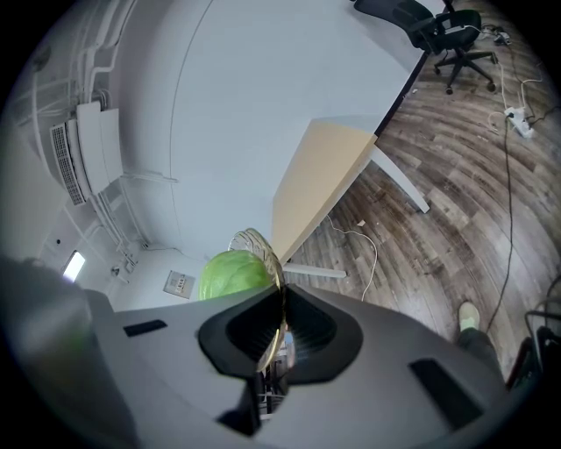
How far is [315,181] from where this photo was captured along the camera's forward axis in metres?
0.684

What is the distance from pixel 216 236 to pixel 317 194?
2.067 metres

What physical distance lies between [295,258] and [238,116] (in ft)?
6.876

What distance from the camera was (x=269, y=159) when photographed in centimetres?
131.0

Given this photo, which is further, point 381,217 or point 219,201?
point 219,201

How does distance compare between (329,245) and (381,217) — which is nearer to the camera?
(381,217)

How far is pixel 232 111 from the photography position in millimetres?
959

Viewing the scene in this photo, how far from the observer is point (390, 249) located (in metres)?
0.836

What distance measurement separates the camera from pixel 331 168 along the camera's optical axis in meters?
0.556

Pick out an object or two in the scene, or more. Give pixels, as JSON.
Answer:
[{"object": "cabbage", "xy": [229, 274]}]

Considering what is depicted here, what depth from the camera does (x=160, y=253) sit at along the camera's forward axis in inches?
88.94

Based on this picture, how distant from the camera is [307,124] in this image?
3.502 feet

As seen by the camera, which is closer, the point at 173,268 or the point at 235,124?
the point at 235,124

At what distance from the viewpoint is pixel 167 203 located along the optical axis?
5.353ft

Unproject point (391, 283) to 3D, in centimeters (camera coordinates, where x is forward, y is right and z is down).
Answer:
(74.8, 78.8, 44.1)

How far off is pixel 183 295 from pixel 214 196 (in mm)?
2057

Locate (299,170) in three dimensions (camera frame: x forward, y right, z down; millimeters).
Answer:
(980, 131, -405)

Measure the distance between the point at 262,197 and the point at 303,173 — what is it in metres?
0.871
